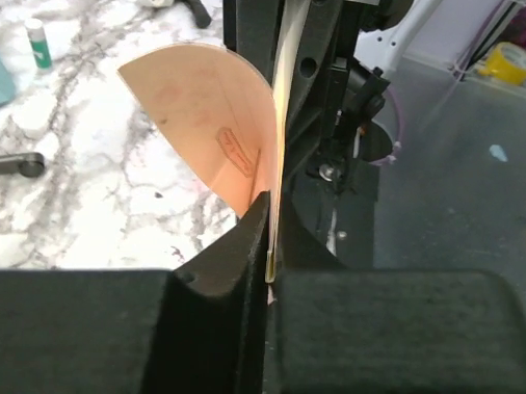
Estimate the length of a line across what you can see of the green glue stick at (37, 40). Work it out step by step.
True span ≈ 7.2 cm
Endpoints: (31, 18), (46, 68)
Span in the image = √((46 − 31)² + (68 − 18)²) = 52 px
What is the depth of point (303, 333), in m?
0.032
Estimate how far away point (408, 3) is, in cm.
33.3
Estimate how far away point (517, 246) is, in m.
0.617
